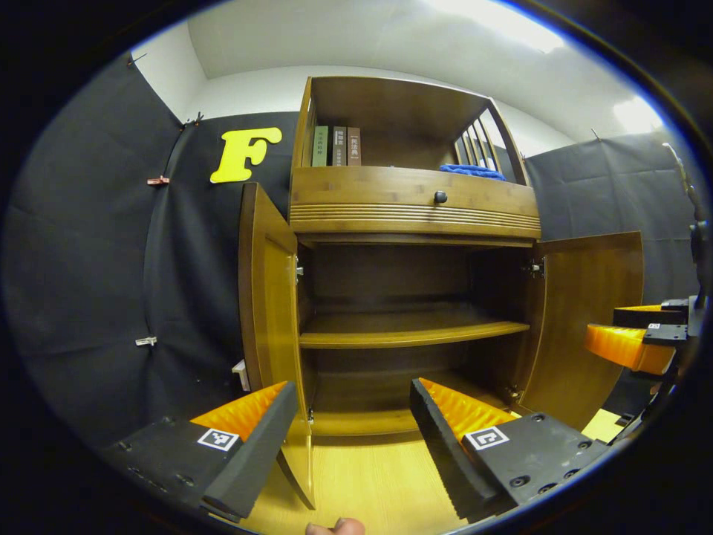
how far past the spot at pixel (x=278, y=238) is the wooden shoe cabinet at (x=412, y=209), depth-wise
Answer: ~19.4 cm
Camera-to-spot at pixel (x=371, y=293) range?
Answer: ~78.9 cm
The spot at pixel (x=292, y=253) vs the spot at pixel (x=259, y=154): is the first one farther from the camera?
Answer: No
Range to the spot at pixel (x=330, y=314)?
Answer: ~71.4 cm
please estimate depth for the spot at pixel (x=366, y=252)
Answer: ~79.7 cm
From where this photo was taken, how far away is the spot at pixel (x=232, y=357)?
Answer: ~80.2 cm
